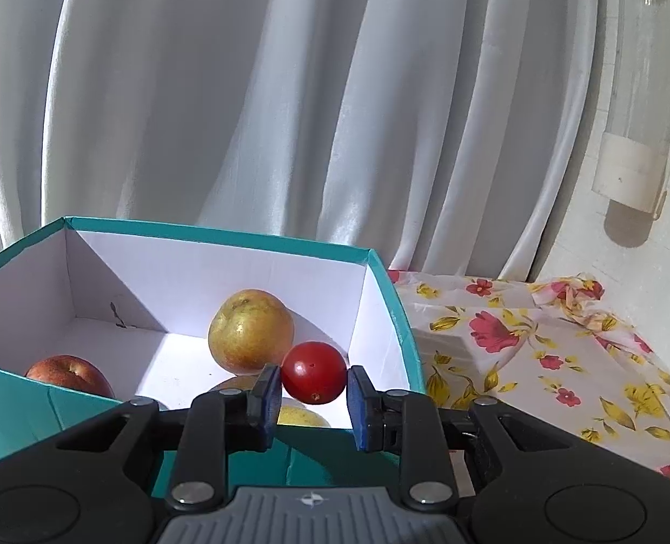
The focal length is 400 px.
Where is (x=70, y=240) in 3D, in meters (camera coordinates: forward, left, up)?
(0.314, 0.242, 0.030)

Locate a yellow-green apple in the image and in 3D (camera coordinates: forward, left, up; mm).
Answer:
(251, 331), at (294, 62, -44)

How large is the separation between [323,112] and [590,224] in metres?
0.425

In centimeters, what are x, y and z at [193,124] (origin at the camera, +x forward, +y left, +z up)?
(41.6, 15.7, 16.7)

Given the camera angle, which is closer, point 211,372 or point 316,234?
point 211,372

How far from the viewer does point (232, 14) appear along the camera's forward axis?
372 mm

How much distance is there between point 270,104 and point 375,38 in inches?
5.67

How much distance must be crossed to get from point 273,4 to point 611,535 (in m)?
0.486

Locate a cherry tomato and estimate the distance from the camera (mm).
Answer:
(313,372), 132 mm

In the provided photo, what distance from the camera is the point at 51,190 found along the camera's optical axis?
374 millimetres

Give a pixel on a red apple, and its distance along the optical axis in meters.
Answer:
(69, 374), 0.209 meters

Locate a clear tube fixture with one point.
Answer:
(642, 77)

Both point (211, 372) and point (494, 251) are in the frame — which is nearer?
point (211, 372)

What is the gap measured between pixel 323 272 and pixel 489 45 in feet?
1.195

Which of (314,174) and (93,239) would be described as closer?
(93,239)

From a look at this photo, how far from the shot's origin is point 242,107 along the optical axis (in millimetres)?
426

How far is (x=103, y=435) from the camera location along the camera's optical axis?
70mm

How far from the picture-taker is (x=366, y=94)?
1.429 ft

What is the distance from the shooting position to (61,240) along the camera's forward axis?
0.307m

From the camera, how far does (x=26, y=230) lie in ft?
1.297

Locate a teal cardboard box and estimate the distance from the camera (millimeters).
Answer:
(10, 401), 132 millimeters

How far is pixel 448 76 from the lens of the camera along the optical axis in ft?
1.425
